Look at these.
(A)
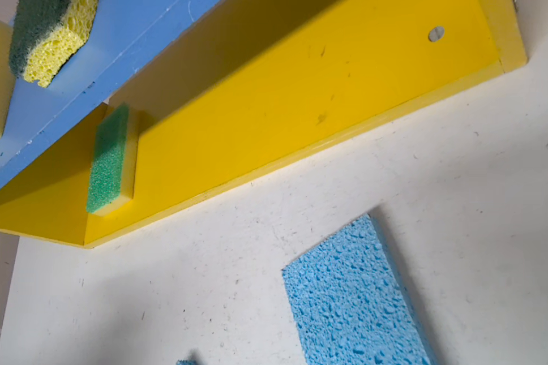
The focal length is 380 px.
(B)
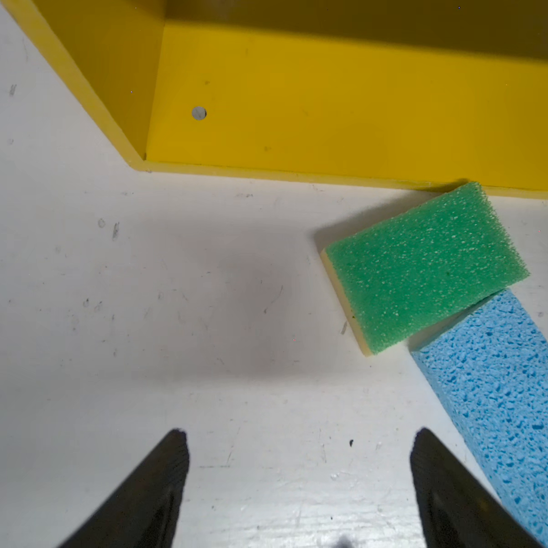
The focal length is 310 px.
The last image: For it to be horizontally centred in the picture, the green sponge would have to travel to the left.
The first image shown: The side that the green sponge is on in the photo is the left.
